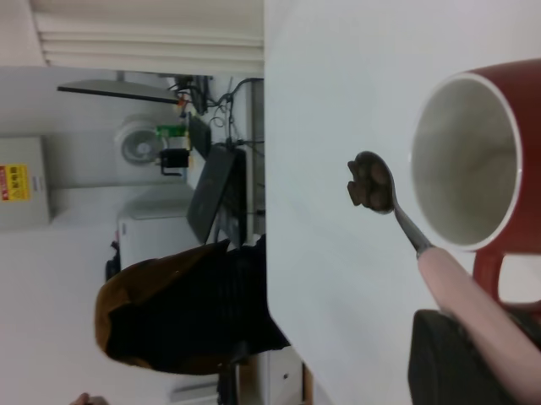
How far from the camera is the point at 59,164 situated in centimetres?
314.1

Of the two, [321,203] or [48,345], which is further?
[48,345]

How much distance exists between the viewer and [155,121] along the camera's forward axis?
311.1 centimetres

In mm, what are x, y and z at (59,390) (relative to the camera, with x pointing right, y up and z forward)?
(-1378, -1224, 3465)

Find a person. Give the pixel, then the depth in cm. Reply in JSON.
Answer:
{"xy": [183, 313], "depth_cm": 240.7}

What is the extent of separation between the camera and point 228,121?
4.891ft

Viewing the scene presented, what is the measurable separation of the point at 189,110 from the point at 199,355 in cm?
113.8

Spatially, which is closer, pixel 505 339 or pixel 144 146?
pixel 505 339

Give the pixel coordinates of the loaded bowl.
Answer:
[370, 182]

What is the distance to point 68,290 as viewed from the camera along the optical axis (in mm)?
3337

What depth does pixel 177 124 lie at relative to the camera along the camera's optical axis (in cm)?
257.7

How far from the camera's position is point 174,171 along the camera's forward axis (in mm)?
2535

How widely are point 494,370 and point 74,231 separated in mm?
3387

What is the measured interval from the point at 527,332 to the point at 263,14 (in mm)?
780

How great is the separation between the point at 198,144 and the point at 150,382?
7.235 feet

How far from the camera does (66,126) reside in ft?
10.106

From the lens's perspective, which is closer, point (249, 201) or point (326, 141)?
point (326, 141)

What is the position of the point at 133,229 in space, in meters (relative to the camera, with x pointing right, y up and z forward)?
(-0.802, -0.136, 3.111)

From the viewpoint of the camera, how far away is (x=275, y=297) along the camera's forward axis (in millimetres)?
864
